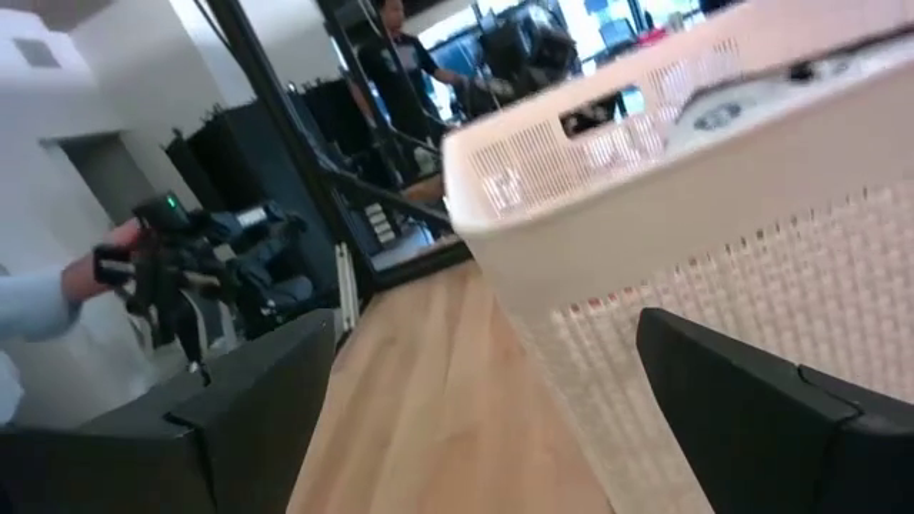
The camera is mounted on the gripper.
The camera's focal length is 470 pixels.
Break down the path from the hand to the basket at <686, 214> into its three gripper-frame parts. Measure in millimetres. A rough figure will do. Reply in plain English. That's 45 mm to the right, 26 mm up and 12 mm forward.
